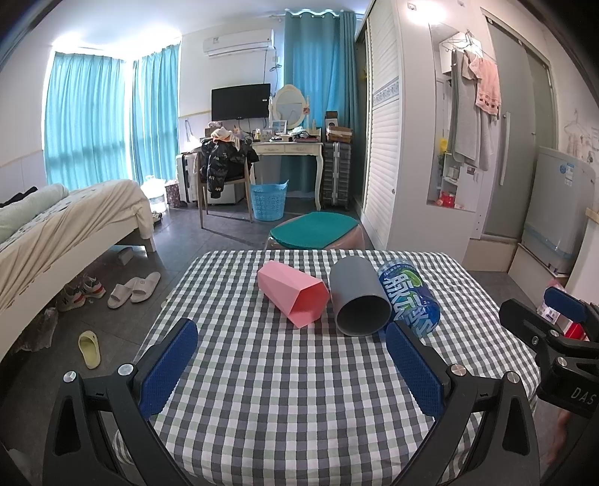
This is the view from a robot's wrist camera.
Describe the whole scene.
A gripper reaches over a table with a checked cloth, where three cup-like containers lie on their sides. Behind it is a lived-in bedroom with a bed on the left, a desk and chair at the back, and a wardrobe on the right. Clothes hang near the right side, and shoes are on the floor by the bed.

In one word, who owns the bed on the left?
Unknown

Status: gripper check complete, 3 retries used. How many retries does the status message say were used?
3 retries

Distance from camera to the grey cup @ x=358, y=295: does it exceed 12 cm? Write 1 for yes and 0 for no.
1

How far does the blue cut-off bottle cup @ x=410, y=295 lie from the point of view of this shot in cm?
I'd estimate 25.6 cm.

Work out how far the teal-cushioned stool @ x=315, y=230 is from the camera's viewpoint. Report lengths in cm.
Around 69.8 cm.

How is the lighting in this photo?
The room is brightly lit, with the area above the curtains on the left washed out.

